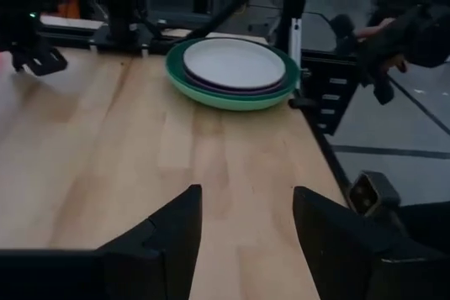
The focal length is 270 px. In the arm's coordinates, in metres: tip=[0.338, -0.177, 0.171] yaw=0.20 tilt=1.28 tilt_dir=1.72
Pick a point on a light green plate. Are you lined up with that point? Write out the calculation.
Light green plate: pixel (224, 101)
Spot straight below the gripper: below the image
Gap right in the image: about 0.002 m
Gap up in the image: about 0.329 m
Image right, in the arm's axes = (cos(yaw), sin(yaw)) = (cos(0.20), sin(0.20)) = (0.980, 0.199)
Image up, in the arm's axes = (-sin(yaw), cos(yaw)) = (-0.199, 0.980)
Move = gap right * image right + gap up * image up = 0.002 * (0.980, 0.199) + 0.329 * (-0.199, 0.980) = (-0.064, 0.323) m
Goal = tip + move = (0.338, -0.177) + (-0.064, 0.323) = (0.274, 0.146) m
Length of the move = sqrt((-0.064)^2 + 0.323^2) = 0.329 m
Lined up (within 0.02 m)? 0.329 >= 0.02, so no
